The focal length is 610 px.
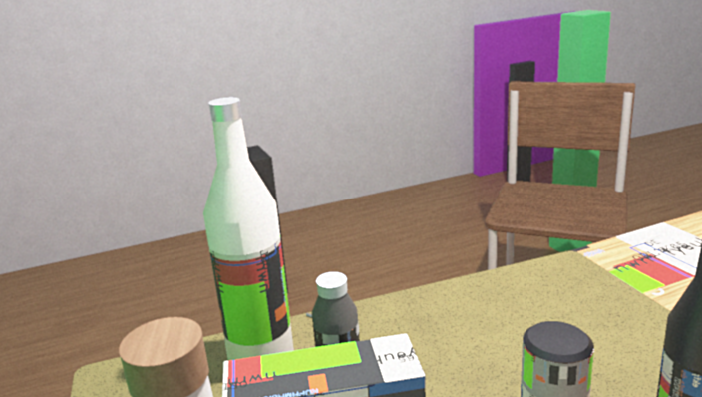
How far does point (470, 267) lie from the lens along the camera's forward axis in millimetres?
2718

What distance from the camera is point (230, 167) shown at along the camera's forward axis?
60.5 cm

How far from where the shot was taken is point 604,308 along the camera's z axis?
75.3 cm

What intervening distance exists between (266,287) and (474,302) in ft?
0.939

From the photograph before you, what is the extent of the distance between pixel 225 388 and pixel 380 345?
0.464ft

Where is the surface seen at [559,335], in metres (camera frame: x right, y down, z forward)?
(0.164, 0.108, 0.487)

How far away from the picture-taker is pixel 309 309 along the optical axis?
2.486 meters

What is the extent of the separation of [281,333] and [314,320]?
72 millimetres

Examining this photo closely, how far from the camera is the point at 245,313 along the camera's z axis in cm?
64.4

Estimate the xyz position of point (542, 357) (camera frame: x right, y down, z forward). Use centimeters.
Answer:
(14.5, 12.1, 46.9)

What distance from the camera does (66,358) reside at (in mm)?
2280

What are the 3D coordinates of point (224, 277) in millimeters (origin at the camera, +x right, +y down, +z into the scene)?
(-132, 83, 633)

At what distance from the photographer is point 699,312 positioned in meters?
0.460

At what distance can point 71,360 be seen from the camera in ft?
7.436

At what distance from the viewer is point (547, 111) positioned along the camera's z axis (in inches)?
87.97
